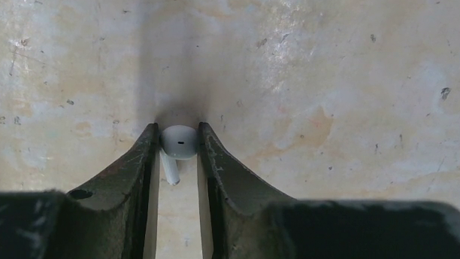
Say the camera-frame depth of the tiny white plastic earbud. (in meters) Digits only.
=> 0.143
